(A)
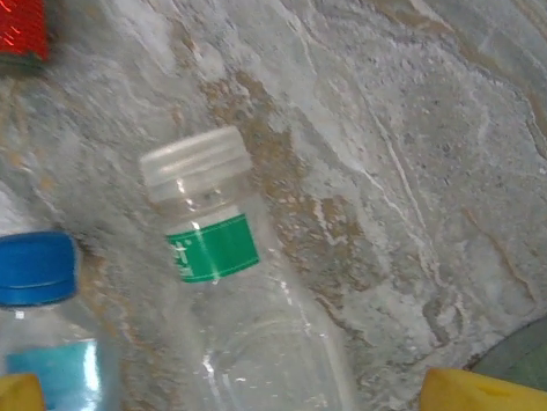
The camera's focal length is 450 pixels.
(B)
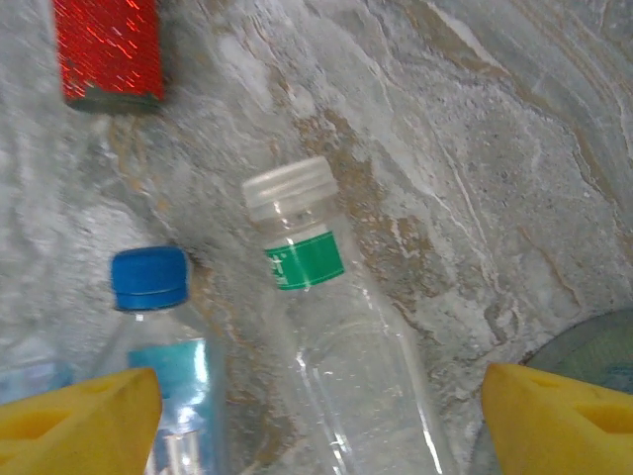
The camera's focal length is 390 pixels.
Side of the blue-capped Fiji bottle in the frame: left.
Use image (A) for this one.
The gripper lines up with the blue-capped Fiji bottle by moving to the left.
